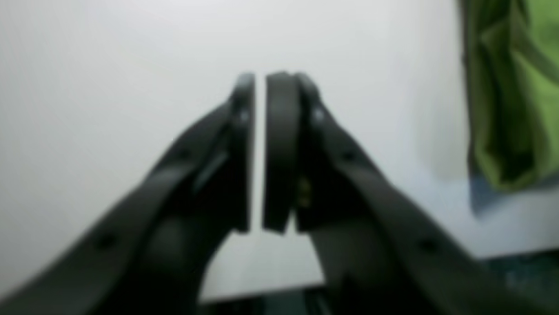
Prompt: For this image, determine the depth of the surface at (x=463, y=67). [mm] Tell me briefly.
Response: Around 263 millimetres.

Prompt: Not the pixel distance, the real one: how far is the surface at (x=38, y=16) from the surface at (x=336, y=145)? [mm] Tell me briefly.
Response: It comes to 142 millimetres.

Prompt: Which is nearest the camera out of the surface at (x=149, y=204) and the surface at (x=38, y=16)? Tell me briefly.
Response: Looks like the surface at (x=149, y=204).

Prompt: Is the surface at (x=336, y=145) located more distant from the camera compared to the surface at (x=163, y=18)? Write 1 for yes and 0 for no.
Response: 0

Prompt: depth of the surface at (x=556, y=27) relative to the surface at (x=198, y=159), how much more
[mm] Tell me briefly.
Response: The surface at (x=556, y=27) sits 162 millimetres further back.

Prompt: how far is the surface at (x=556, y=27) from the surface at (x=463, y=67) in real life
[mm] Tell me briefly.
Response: I get 60 millimetres.

